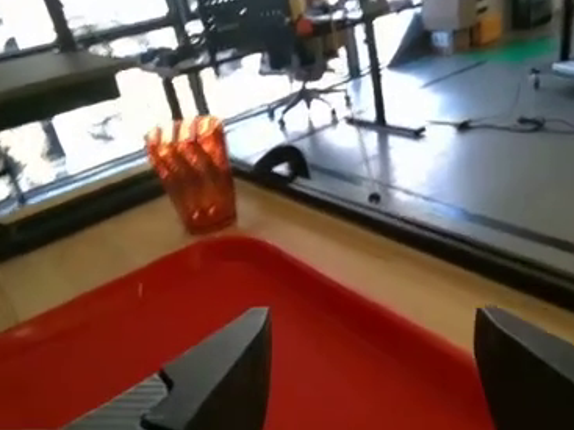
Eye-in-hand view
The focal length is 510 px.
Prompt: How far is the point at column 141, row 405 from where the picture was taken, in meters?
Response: Approximately 0.065 meters.

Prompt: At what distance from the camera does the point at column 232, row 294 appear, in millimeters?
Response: The depth is 458 millimeters.

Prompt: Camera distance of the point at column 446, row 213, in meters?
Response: Estimated at 2.315 meters.

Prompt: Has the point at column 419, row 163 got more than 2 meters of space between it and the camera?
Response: yes

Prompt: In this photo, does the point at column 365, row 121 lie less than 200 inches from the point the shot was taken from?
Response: yes

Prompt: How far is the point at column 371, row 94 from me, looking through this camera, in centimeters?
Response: It's roughly 381.2 centimeters from the lens.

